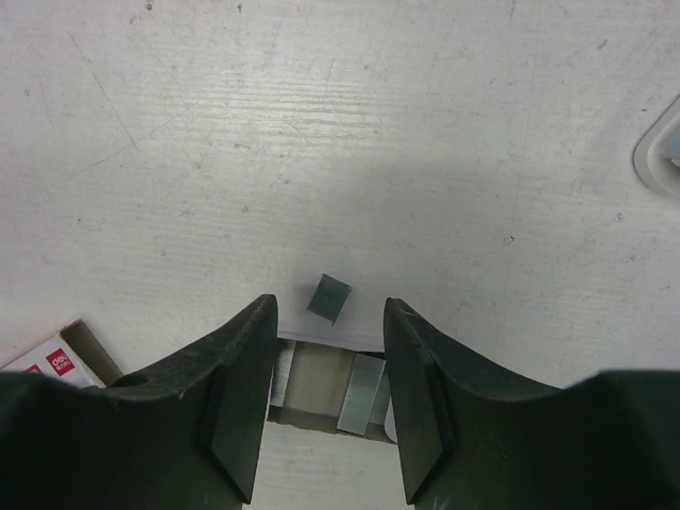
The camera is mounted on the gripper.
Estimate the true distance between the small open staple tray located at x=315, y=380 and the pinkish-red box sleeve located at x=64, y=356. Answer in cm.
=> Approx. 10.4 cm.
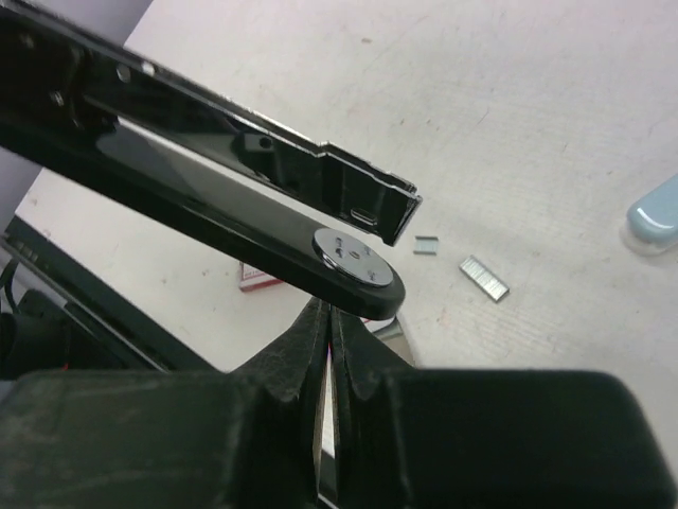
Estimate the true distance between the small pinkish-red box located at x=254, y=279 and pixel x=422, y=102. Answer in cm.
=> Approx. 21.4 cm.
